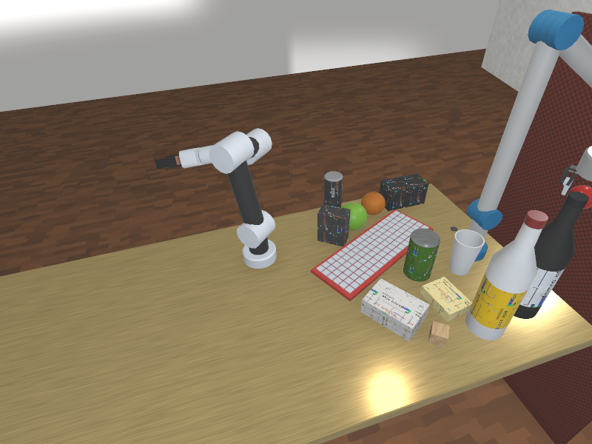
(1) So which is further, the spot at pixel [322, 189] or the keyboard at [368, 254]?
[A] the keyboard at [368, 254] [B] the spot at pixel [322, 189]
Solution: B
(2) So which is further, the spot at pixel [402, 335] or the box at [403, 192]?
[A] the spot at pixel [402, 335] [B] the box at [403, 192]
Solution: B
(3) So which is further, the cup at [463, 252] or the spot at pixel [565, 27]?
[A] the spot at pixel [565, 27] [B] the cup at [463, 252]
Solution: B
